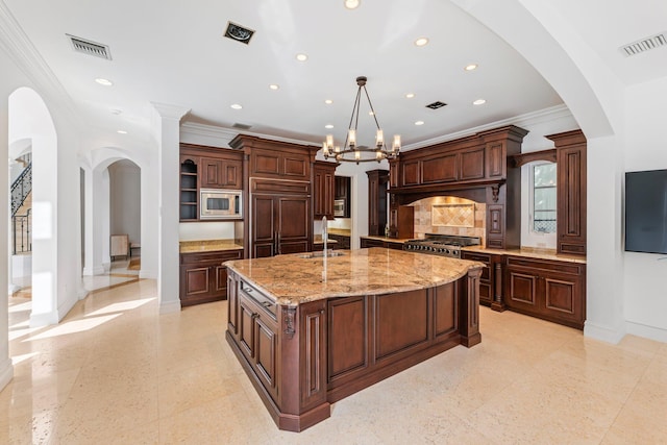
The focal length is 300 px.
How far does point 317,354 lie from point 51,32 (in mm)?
3568

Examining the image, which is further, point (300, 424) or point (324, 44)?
point (324, 44)

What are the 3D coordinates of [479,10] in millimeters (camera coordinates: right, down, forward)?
(975, -1409, 1967)

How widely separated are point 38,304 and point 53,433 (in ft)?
8.88

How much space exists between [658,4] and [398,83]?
83.2 inches

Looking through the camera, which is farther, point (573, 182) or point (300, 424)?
point (573, 182)

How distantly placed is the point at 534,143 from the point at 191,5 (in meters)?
4.89

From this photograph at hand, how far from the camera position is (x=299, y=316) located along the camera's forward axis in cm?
202

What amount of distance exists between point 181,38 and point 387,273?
9.10 ft

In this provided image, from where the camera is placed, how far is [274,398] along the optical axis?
2168 millimetres

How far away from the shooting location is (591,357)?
9.77 feet

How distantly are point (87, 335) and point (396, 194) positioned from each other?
561 cm

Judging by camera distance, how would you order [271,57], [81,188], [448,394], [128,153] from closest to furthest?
[448,394] → [271,57] → [128,153] → [81,188]

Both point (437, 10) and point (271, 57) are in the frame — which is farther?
point (271, 57)

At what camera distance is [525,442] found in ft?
6.15

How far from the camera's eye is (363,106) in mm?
4297

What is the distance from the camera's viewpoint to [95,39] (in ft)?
8.82

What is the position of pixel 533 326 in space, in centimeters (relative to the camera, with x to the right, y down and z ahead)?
(256, 134, 378)

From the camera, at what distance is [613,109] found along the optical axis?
3246 mm

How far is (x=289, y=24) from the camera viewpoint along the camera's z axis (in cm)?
244

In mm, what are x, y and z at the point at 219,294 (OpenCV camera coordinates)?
(-1889, 1190, 4887)

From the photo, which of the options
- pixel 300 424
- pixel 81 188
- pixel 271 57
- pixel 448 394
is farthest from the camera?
pixel 81 188

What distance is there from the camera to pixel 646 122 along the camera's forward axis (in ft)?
11.0
